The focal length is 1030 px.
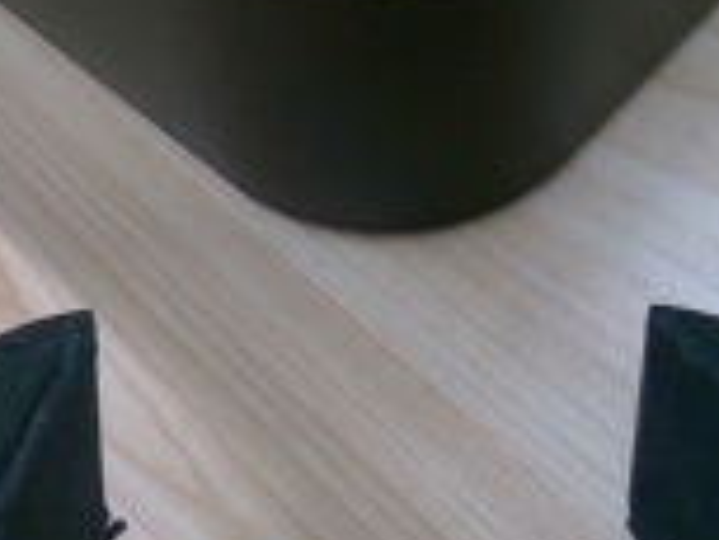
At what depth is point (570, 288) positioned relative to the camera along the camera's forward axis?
17.1 cm

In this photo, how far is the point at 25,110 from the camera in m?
0.199

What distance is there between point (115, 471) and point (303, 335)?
38 millimetres

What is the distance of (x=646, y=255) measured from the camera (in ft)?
0.564

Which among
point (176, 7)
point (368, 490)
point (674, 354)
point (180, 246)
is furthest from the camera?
point (180, 246)

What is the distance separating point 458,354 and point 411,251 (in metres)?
0.021

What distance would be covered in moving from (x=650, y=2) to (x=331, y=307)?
6.9cm

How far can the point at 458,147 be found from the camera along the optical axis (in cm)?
15.4

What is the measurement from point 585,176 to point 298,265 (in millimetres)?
52

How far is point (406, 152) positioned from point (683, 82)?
0.204 feet

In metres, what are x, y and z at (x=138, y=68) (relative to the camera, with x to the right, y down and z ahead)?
(-0.037, -0.034, 0.172)

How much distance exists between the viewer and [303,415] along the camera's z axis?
0.165 meters

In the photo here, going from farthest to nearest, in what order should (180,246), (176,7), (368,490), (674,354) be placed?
(180,246), (368,490), (176,7), (674,354)

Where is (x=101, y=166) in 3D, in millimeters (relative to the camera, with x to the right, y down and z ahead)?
(-49, -19, 191)

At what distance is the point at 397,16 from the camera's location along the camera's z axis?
0.125 meters

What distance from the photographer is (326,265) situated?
0.581 ft

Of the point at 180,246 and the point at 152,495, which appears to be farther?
the point at 180,246

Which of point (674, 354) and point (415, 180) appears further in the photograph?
point (415, 180)

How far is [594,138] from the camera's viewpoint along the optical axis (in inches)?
7.20

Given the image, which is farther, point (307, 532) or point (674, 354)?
point (307, 532)

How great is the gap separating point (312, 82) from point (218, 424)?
60 mm

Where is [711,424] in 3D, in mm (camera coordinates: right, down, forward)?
(30, 13, 89)

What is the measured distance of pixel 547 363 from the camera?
16.5 cm
